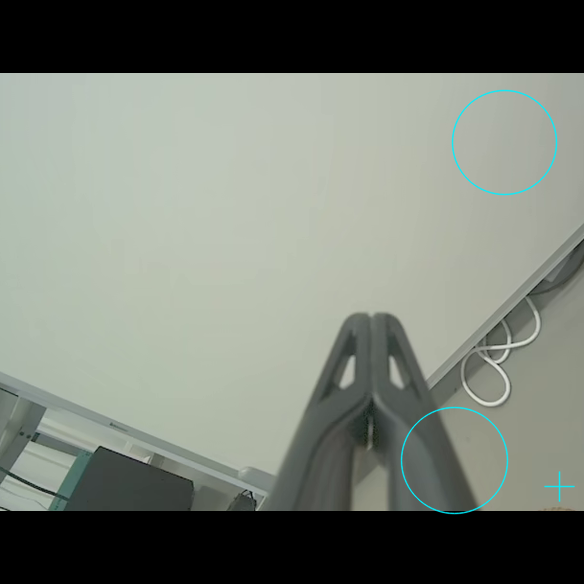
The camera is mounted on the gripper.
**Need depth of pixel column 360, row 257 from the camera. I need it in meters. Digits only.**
0.720

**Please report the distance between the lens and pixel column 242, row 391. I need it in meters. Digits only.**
0.876

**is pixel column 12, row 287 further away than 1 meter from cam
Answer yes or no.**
No.

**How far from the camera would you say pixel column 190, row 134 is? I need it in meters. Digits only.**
0.650

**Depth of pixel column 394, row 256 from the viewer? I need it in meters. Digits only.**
0.713

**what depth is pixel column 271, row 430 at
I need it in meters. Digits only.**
0.928

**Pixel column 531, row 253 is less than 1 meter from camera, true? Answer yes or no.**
Yes.

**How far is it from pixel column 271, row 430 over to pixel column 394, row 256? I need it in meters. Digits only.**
0.438

